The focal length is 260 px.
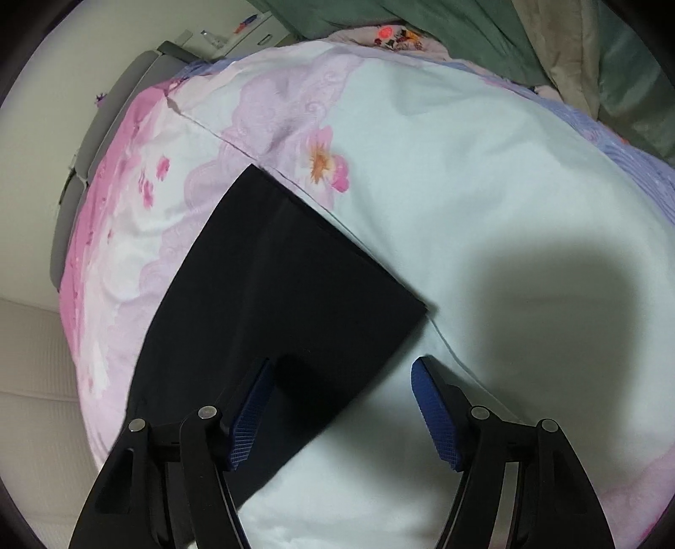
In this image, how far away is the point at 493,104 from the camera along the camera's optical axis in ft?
0.31

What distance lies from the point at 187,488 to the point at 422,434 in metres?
0.09

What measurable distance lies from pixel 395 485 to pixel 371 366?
59 millimetres

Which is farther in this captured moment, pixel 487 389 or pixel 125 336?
pixel 125 336

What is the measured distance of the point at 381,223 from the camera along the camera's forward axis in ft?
0.39

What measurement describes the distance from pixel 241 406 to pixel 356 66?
0.690 feet

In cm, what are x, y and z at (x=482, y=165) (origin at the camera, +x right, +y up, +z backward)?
(6.4, 5.7, -9.8)

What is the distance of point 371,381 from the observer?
10.9cm

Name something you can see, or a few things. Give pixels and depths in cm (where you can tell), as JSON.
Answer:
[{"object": "bedspread", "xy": [484, 168], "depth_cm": 9.7}, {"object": "floor", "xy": [33, 400]}]

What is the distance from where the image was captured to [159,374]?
198 millimetres

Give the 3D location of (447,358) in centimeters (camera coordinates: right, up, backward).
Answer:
(4.2, -2.7, -9.7)

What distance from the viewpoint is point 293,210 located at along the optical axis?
0.492 feet

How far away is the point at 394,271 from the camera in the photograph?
114mm

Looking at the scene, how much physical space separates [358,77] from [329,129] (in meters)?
0.05

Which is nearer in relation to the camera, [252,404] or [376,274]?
[252,404]

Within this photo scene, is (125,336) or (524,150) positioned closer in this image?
(524,150)

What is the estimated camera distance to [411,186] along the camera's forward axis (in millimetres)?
114

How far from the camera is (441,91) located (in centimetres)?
11.1
